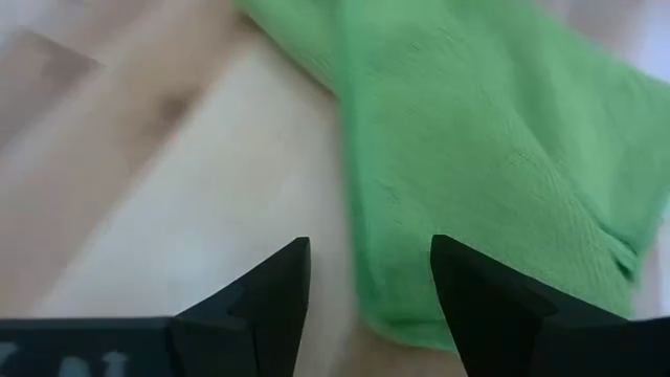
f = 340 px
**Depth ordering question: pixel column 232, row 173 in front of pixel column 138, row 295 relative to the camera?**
No.

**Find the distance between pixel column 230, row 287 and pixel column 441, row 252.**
It's about 2.3 inches.

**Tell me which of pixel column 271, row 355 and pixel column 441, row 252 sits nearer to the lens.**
Looks like pixel column 271, row 355.

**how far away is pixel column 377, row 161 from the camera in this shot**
5.1 inches, roughly.

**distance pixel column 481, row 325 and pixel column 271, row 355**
Looks like 1.8 inches.

